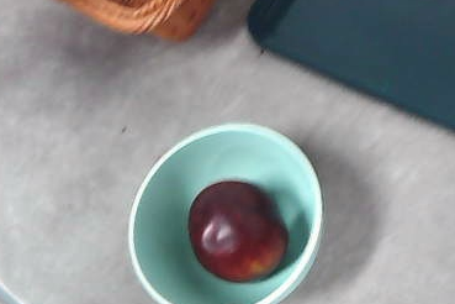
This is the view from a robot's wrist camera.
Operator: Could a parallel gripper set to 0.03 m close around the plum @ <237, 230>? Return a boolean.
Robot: False
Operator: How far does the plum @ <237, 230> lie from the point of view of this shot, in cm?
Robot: 31.5
